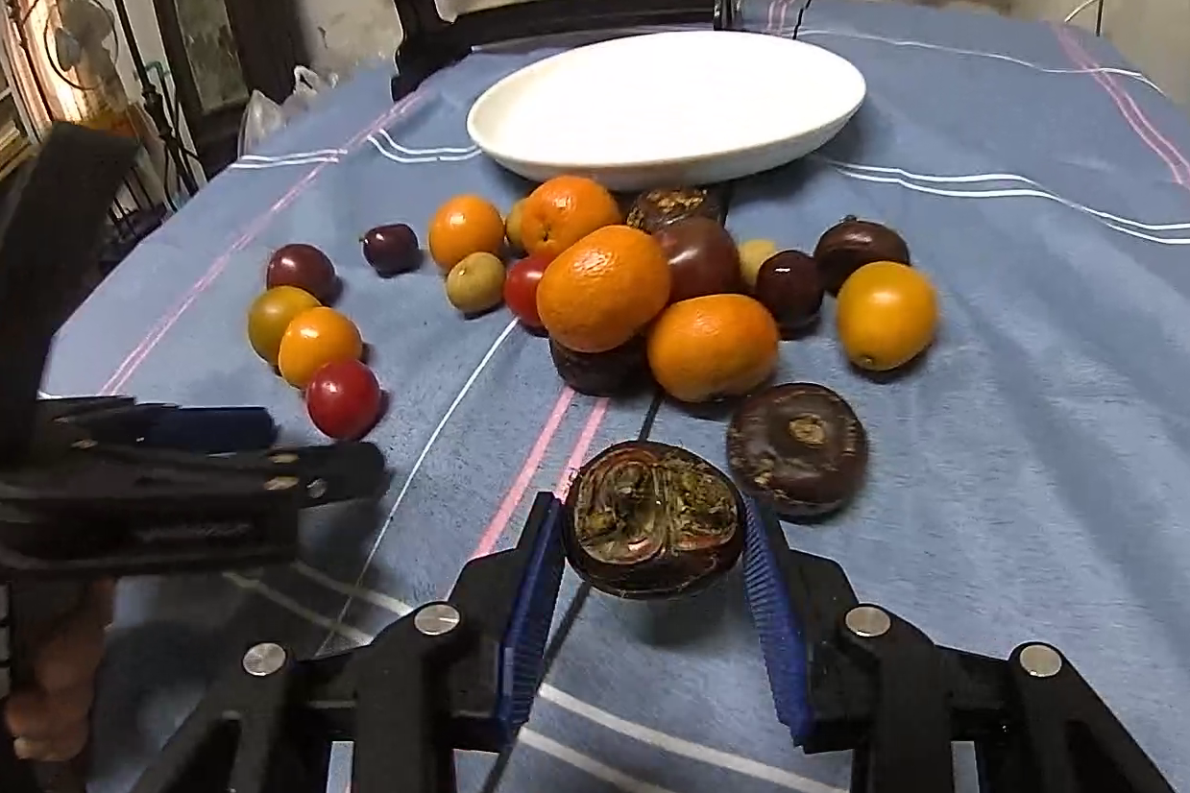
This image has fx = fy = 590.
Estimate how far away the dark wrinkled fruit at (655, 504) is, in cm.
12.2
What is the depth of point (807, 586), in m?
0.086
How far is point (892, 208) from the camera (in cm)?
27.7
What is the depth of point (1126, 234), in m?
0.240
